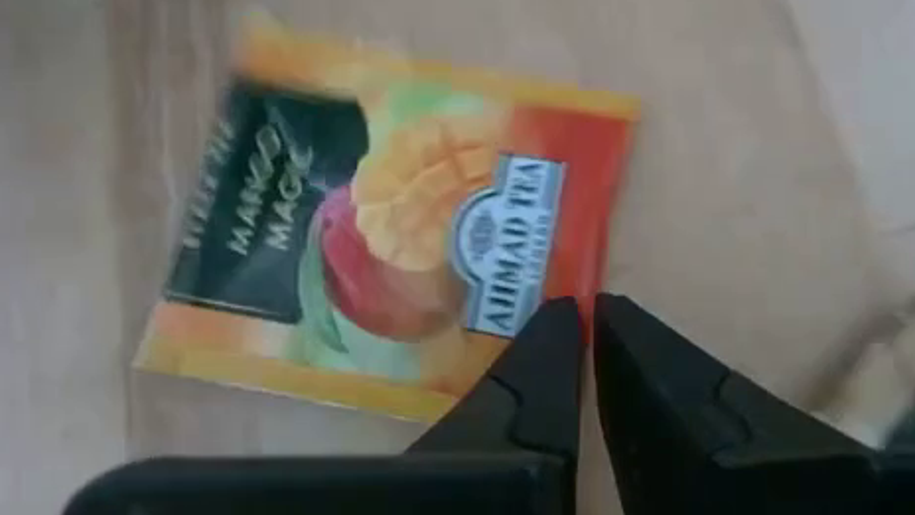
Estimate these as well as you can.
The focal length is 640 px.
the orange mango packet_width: 78 mm
